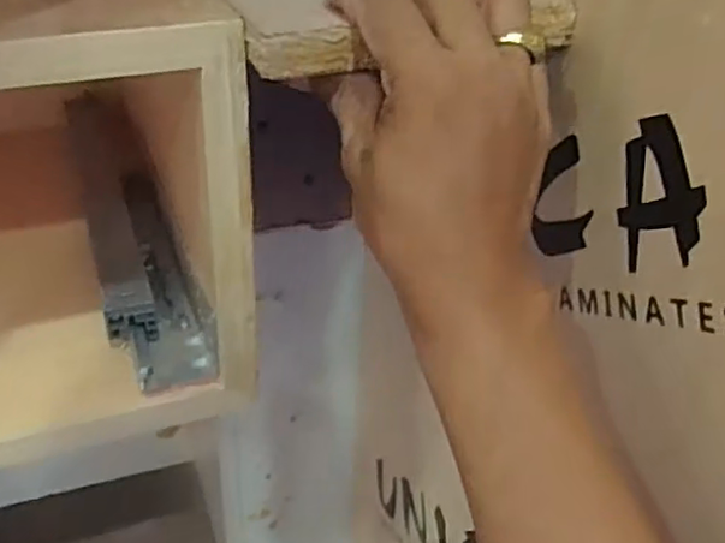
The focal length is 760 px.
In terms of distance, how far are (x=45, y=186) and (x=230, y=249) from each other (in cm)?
42.2

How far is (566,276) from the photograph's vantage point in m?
0.389

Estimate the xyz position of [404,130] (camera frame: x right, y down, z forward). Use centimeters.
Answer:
(1.5, -5.2, 28.3)

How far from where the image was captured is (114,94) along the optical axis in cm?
72.4

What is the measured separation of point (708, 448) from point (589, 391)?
7.4 centimetres

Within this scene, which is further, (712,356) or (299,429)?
(299,429)

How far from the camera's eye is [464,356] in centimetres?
28.9

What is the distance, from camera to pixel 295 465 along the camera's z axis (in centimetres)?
78.8

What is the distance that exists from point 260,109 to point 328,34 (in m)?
0.255

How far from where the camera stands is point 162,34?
305 mm

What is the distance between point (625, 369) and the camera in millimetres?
357

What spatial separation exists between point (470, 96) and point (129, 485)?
900 mm

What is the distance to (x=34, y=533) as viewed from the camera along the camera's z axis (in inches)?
39.57

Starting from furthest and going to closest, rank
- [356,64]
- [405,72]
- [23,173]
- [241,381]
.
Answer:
[23,173] > [241,381] > [356,64] > [405,72]

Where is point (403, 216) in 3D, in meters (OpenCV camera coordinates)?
(0.016, -0.021, 0.292)

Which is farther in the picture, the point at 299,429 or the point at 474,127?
the point at 299,429

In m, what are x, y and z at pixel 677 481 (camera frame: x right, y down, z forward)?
(0.136, 0.091, 0.337)

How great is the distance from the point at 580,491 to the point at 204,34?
0.762 ft

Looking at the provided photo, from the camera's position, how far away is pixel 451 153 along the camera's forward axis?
0.282m

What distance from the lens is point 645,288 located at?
1.108 ft

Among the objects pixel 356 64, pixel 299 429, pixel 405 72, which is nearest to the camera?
pixel 405 72

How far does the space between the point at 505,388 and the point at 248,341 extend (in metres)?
0.163

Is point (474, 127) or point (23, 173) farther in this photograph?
point (23, 173)
